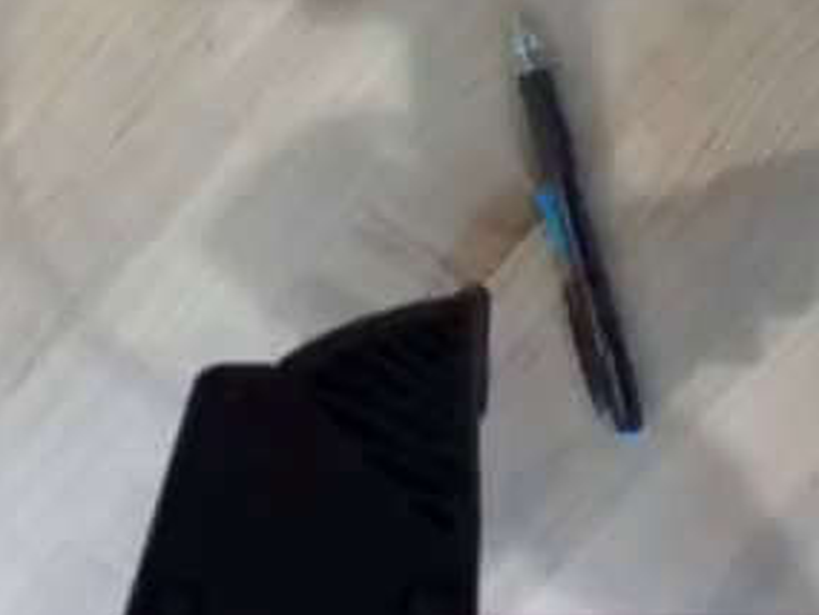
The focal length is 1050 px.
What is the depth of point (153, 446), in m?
0.346
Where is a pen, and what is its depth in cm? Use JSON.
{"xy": [573, 254], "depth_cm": 34.5}
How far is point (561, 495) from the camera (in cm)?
36.5
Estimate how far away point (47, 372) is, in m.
0.338
